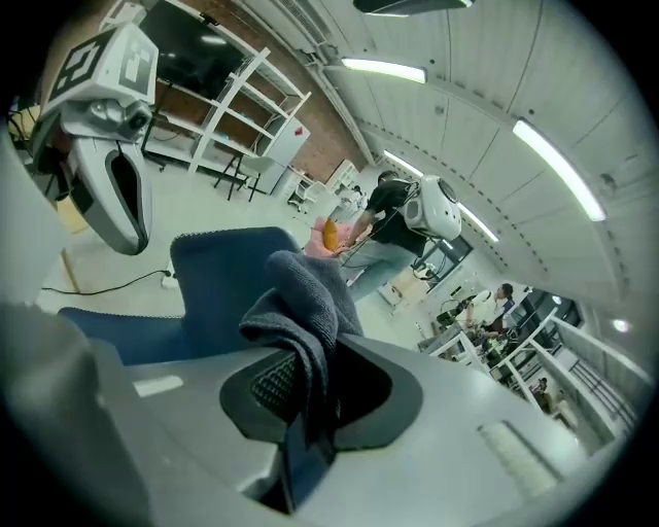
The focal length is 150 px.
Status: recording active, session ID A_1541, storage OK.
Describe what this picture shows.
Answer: A gripper holds a dark cloth near a blue chair in a large, brightly lit room, with another gripper device on the left and people working in the background.
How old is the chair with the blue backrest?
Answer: The photo can't show how old the chair is.
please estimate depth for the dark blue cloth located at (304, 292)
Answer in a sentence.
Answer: The dark blue cloth located at (304, 292) has a depth from the camera of 9.8 centimeters.
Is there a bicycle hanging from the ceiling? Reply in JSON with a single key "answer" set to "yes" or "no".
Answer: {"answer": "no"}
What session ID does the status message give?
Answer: A_1541
